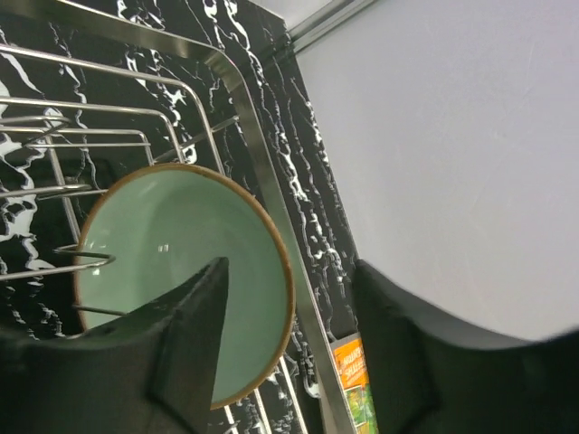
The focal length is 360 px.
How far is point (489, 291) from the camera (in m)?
0.482
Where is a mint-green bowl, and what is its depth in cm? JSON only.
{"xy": [169, 217], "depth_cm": 17.9}
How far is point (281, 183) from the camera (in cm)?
41.4
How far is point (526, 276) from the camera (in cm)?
45.5
